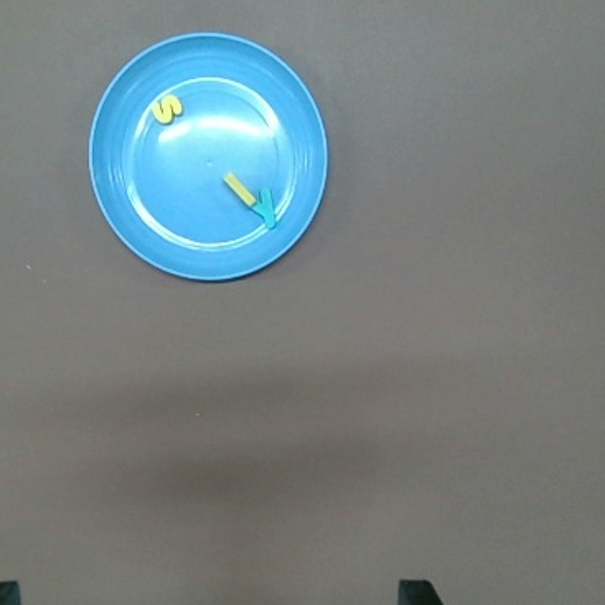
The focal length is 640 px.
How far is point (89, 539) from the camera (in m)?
0.632
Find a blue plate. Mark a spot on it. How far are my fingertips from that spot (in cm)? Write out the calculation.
Where the fingertips would meet: at (212, 594), depth: about 16.4 cm
Blue plate: at (208, 144), depth: about 54.3 cm
Forward = object depth - fingertip depth = 54.3 - 16.4 = 37.9 cm
Right of the fingertips: about -2.7 cm
Down from the fingertips: about -24.0 cm
Distance = sqrt(forward^2 + right^2 + down^2) = sqrt(37.9^2 + (-2.7)^2 + (-24.0)^2) = 44.9 cm
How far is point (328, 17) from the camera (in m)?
0.528
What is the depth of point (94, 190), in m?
0.531
